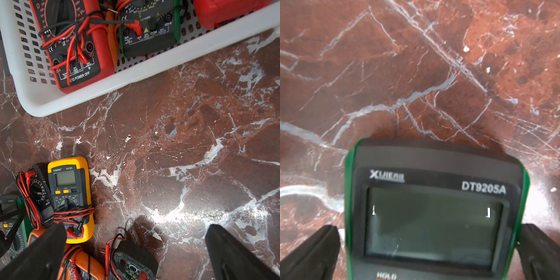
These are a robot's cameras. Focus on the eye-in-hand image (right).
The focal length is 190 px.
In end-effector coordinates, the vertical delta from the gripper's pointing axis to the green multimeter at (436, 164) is 4 centimetres up.
